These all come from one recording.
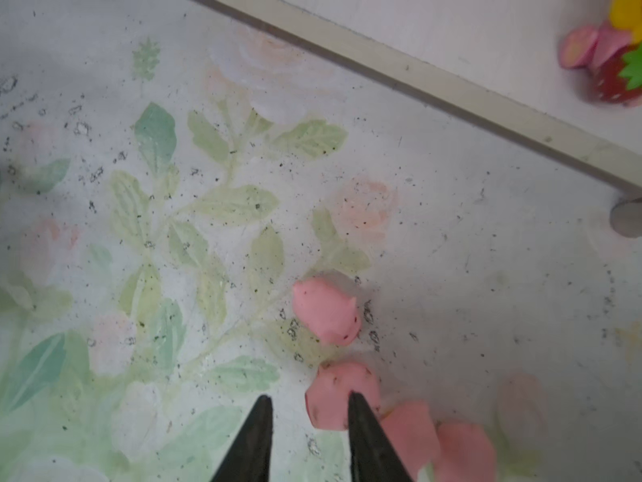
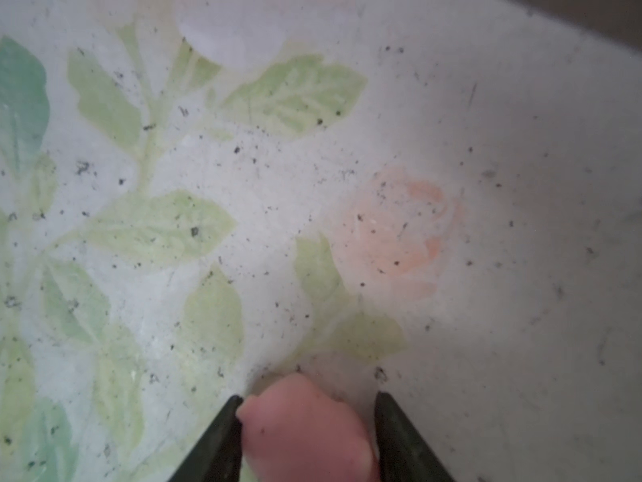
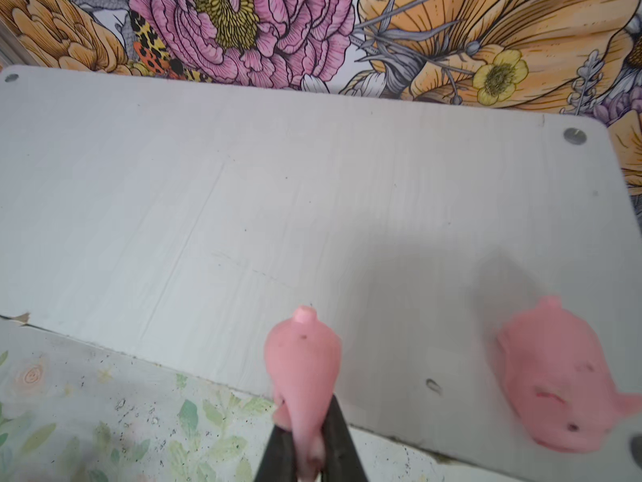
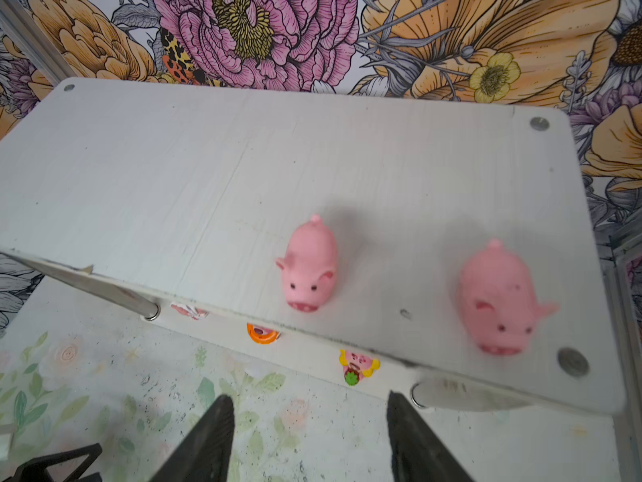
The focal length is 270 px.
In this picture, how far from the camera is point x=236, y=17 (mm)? 427
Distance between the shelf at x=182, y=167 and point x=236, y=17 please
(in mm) 335
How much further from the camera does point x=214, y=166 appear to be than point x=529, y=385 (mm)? 91
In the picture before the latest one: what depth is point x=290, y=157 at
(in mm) 183
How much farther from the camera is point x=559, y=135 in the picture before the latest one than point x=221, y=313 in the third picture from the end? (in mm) 80
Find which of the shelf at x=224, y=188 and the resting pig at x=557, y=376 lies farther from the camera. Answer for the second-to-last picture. shelf
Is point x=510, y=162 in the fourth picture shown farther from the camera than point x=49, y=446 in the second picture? yep
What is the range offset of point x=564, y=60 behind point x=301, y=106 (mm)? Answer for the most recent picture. 118
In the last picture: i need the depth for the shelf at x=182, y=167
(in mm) 222
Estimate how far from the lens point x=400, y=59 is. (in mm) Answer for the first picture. 148
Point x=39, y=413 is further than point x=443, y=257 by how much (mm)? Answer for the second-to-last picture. 276
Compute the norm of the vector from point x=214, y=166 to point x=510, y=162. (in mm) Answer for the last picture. 219
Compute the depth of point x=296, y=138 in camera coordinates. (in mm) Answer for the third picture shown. 192
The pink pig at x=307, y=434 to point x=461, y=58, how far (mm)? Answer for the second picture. 132
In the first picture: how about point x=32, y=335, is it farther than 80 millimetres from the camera yep
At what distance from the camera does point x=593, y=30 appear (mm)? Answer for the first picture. 134
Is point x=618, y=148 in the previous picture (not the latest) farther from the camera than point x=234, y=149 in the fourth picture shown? yep
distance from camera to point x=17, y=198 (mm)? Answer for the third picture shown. 178
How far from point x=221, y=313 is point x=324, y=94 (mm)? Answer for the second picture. 87
